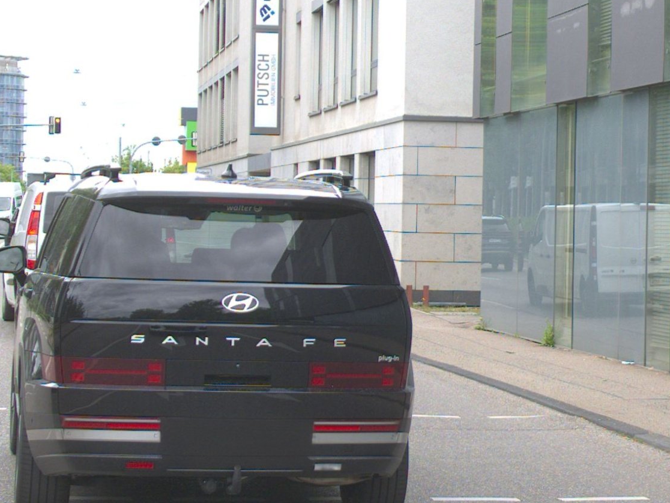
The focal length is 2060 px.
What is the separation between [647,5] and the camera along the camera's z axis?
2207 cm

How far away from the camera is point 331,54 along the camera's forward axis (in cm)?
4924

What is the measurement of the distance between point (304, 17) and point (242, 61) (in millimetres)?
18414

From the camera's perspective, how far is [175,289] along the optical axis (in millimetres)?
8856

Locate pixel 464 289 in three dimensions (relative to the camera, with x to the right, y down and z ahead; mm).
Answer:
(2295, 657, 36216)

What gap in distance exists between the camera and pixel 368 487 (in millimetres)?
8923

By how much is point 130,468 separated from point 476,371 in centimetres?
1323

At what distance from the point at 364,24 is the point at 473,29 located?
8012mm

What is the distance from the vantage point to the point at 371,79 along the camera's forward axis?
144 feet

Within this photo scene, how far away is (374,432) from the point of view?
8.93 meters

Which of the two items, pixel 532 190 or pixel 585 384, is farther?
pixel 532 190

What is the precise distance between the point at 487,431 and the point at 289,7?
39831mm

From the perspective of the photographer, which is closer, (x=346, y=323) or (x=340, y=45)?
(x=346, y=323)

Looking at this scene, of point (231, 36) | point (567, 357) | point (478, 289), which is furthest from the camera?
point (231, 36)

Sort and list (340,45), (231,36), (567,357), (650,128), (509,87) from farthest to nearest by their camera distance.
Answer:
(231,36) → (340,45) → (509,87) → (567,357) → (650,128)

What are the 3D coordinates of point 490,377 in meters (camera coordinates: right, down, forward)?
(1.58, 1.27, 20.88)

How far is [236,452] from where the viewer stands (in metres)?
8.84

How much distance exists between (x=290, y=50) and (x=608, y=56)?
31629 mm

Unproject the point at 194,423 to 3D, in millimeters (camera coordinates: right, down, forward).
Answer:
(-596, 727, 8781)

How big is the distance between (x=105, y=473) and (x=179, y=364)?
1.84 ft

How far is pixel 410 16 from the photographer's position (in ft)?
123

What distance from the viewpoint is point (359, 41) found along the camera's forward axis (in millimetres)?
43952
